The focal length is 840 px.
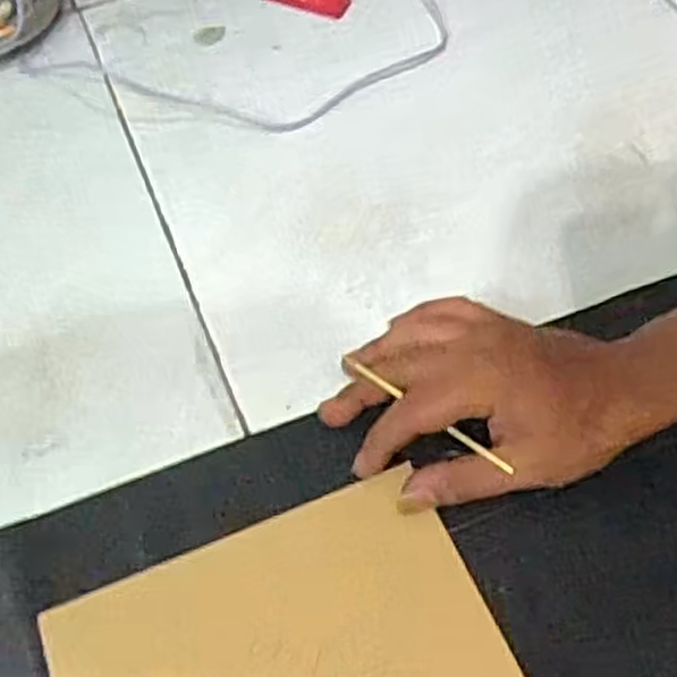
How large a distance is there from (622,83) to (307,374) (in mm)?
313

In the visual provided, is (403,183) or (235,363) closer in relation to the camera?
(235,363)

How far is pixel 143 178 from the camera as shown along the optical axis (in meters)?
0.537

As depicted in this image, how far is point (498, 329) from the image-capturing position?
0.436m

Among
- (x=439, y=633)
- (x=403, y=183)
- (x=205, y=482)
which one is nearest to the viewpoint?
(x=439, y=633)

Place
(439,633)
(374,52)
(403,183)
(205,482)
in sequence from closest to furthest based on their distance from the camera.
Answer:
(439,633)
(205,482)
(403,183)
(374,52)

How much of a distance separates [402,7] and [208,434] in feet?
1.190

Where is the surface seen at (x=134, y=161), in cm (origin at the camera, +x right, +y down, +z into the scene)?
(-13.2, -11.4, 54.4)

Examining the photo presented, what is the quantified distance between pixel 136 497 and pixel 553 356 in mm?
225

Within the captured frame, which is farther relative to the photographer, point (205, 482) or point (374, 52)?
point (374, 52)

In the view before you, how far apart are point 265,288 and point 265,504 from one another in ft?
0.429

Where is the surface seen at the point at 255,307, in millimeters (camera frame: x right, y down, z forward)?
(-49, -18, 494)

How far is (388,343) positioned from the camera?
452mm

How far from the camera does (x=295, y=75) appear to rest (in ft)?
1.924

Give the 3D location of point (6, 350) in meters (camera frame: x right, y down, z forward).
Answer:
(-0.191, 0.007, 0.476)

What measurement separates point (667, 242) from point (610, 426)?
16.6 centimetres

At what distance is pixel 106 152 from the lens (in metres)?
0.548

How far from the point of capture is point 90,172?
0.540 m

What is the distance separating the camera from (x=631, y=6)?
2.092 ft

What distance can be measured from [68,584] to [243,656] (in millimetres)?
99

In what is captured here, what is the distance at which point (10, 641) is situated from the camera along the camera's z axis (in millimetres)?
401

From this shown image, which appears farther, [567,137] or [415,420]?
[567,137]

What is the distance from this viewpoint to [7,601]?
0.407m
